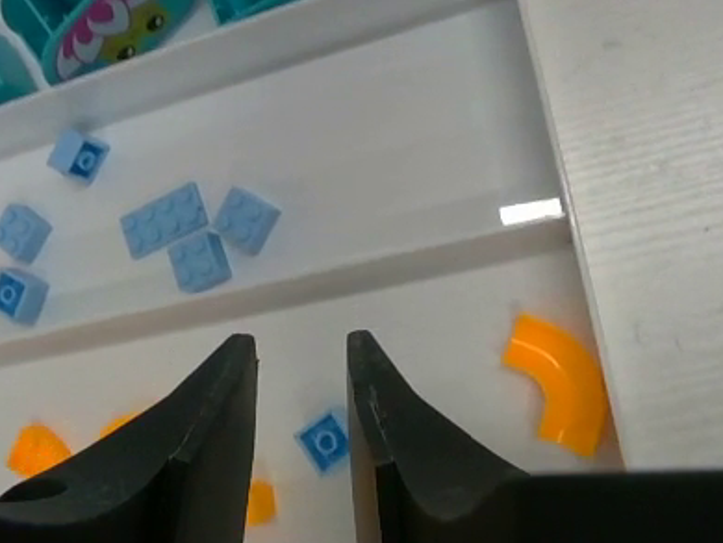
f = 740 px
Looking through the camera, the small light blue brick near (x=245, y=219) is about 24.0cm away.
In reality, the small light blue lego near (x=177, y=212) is 1.6cm wide.
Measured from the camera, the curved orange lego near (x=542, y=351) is 20.8cm away.
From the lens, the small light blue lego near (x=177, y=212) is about 25.7cm away.
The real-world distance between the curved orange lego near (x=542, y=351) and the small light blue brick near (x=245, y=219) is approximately 10.1cm.
